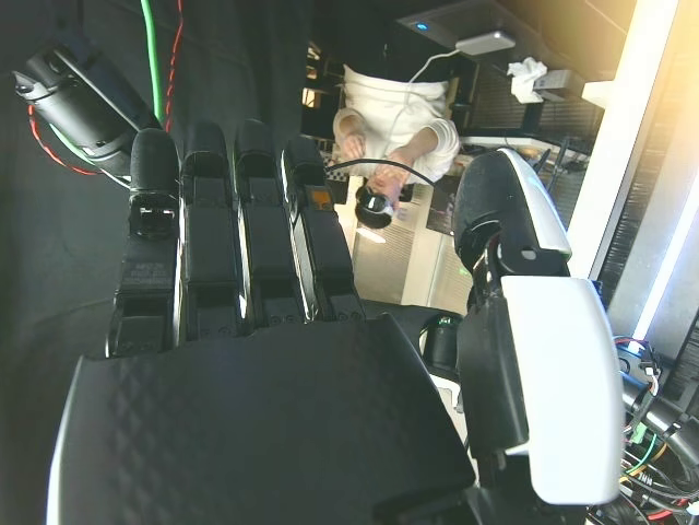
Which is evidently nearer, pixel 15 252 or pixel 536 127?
pixel 15 252

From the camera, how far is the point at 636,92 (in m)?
0.358

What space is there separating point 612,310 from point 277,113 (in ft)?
3.014

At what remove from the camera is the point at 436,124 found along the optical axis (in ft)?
4.861

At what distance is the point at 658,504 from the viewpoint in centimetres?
27.2

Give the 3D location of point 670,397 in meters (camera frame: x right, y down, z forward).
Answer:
(0.294, 0.105, 0.309)

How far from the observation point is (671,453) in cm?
28.0

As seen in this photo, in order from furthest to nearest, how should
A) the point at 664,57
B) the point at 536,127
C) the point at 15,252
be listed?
1. the point at 536,127
2. the point at 15,252
3. the point at 664,57

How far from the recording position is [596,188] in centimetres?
41.5

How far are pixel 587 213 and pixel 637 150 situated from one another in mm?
98

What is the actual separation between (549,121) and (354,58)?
78.6cm

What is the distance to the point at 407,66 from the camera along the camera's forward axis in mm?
1265

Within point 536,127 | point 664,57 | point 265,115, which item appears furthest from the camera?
point 536,127

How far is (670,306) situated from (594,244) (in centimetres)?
9.7

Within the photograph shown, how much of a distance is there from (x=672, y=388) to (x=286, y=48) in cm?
106.6

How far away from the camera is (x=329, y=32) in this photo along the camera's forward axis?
4.105ft

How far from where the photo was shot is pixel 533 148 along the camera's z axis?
144.3 centimetres

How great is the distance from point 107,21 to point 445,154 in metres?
1.331

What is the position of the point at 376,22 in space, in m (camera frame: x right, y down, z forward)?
(0.080, -0.906, 1.182)

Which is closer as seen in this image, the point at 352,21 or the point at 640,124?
the point at 640,124

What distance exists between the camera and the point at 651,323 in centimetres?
33.3

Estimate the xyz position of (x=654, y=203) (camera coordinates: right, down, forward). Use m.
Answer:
(0.296, -0.079, 0.330)
